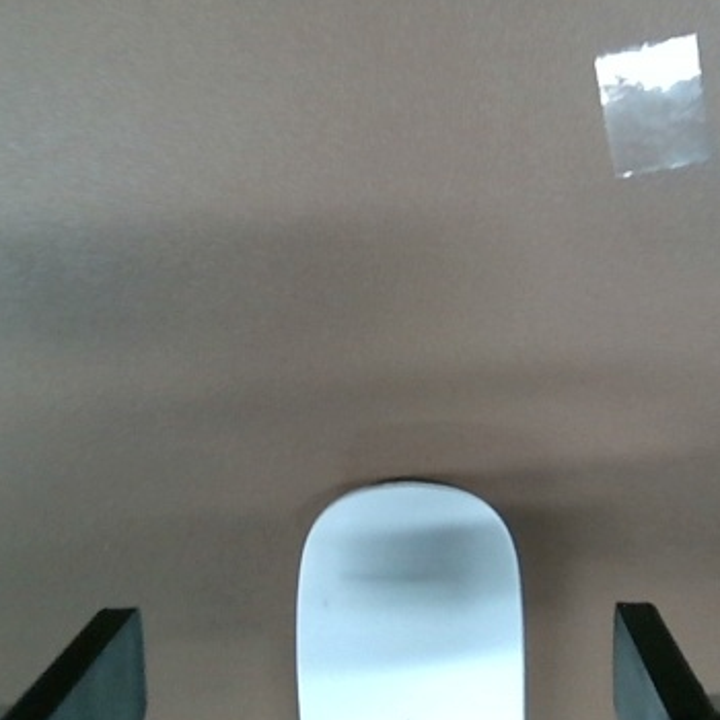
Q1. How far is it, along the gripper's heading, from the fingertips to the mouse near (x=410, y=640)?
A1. approximately 0.039 metres

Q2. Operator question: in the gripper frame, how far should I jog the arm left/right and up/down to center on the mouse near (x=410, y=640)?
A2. right: 0.005 metres, down: 0.024 metres

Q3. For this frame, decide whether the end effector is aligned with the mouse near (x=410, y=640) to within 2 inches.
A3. yes

